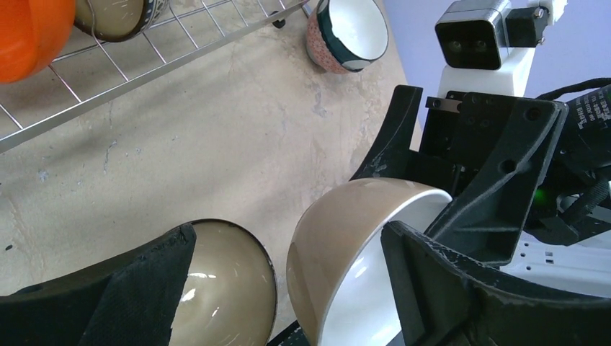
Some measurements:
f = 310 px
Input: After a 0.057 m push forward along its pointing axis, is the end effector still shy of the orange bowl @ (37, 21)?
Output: yes
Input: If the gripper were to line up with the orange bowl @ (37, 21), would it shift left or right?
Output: That's left.
